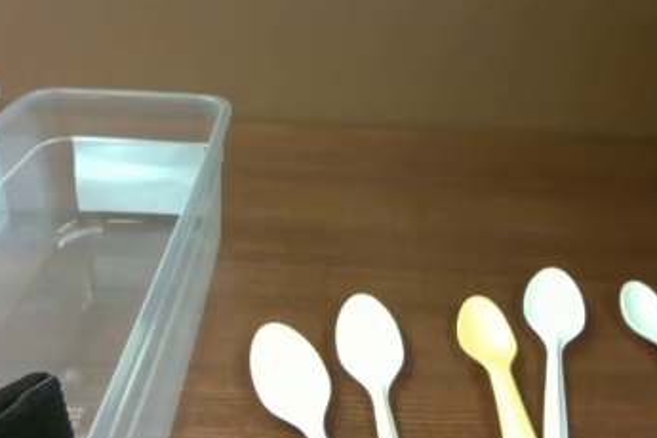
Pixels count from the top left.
Which side should I shove the yellow plastic spoon at (482, 330) from, left or right, so it slides out of the frame across the closer side edge?
A. right B. left

B

A hand reaching in from which edge of the photo is less likely to knock the container at (31, 267), left or right?
A. left B. right

B

